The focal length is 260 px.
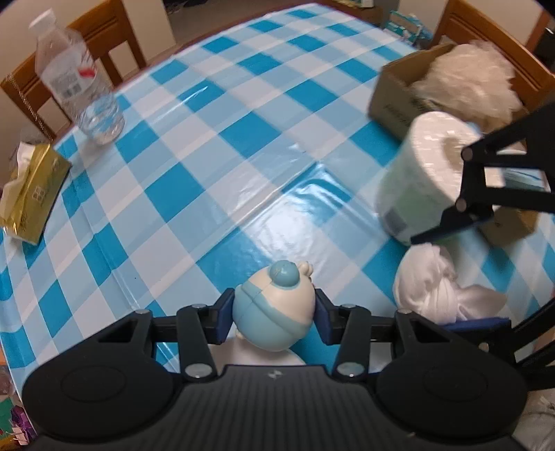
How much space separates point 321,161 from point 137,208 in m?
0.210

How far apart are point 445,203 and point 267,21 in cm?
49.4

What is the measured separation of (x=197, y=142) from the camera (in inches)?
11.30

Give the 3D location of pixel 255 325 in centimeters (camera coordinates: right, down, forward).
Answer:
(-1.0, 4.6, 12.2)

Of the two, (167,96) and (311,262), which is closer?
(311,262)

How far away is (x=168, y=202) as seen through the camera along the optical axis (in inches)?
10.29

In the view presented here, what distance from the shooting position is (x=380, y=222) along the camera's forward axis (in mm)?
248

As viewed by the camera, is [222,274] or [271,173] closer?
[222,274]

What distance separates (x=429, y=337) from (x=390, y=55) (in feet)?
1.583

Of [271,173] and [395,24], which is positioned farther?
[395,24]

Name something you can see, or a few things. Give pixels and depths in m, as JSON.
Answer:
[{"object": "cardboard box", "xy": [399, 97], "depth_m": 0.234}, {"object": "checked tablecloth", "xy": [214, 181], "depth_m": 0.268}]

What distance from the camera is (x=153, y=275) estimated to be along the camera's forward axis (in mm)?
235

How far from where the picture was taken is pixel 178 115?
1.002ft

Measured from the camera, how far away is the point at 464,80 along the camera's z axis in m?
0.212

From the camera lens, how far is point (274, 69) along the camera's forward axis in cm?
33.3

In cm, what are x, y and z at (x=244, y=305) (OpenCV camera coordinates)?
(-1.5, 3.6, 12.6)

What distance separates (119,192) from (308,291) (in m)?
0.258

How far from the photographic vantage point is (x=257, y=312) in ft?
0.400
